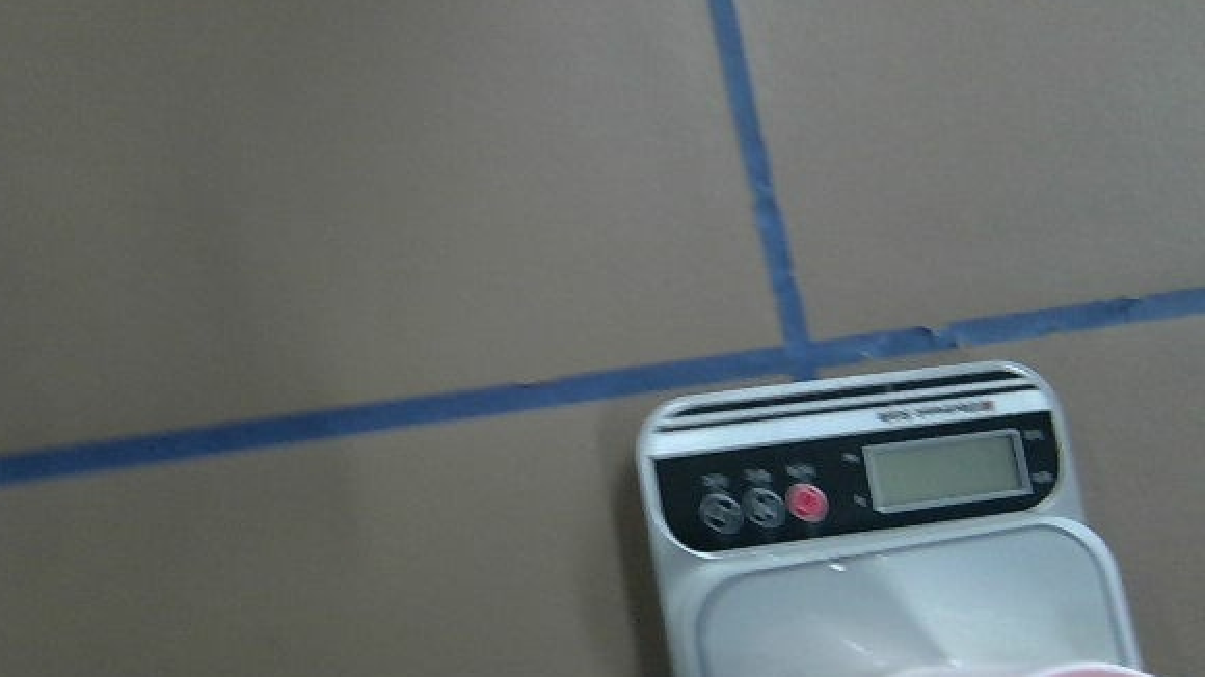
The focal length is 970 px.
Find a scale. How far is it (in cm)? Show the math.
Position in the image: (861, 530)
Opposite edges: (675, 674), (1123, 594)
Size in pixels = sqrt((1123 - 675)^2 + (674 - 594)^2) = 455 px
Physical size ≈ 14.9 cm
Distance = focal length * physical size / size in pixels = 970 * 14.9 / 455 = 31.8 cm
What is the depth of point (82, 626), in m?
0.318
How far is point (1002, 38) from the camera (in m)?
0.370
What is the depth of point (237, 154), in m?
0.338
